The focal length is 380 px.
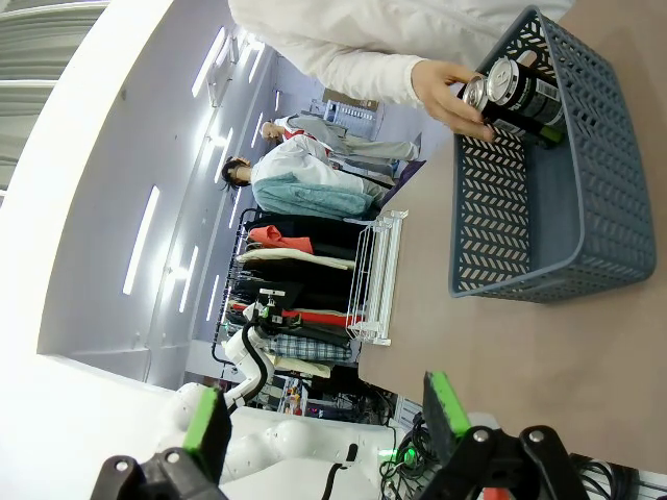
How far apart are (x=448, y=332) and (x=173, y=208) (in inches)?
121.06

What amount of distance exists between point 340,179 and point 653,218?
1739 mm

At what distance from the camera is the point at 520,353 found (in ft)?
1.527

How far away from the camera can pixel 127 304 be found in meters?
2.608

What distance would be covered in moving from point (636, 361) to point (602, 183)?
174 millimetres

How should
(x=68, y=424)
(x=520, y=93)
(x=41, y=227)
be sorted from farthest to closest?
(x=41, y=227)
(x=68, y=424)
(x=520, y=93)

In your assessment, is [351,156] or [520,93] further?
[351,156]

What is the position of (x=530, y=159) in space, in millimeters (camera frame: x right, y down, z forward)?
(302, -150, 513)

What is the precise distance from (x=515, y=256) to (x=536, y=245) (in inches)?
1.35

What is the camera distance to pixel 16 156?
1.780 metres

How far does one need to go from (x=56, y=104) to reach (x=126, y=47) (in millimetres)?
590

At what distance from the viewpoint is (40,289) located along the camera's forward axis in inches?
60.33

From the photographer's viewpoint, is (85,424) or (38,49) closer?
(85,424)

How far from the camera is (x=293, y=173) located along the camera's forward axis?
191.3cm

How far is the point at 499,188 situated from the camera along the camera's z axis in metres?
0.504

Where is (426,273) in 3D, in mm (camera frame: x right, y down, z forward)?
(222, 38, 886)

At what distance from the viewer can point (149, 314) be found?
301.8cm

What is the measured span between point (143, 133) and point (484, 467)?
287.0 centimetres

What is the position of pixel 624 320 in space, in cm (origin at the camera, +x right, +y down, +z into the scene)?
(29.6, 6.4, 30.0)

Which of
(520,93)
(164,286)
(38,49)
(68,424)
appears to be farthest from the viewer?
(164,286)

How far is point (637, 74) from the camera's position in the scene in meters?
0.305

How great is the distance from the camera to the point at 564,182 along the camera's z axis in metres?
0.434

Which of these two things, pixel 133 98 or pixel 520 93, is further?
pixel 133 98
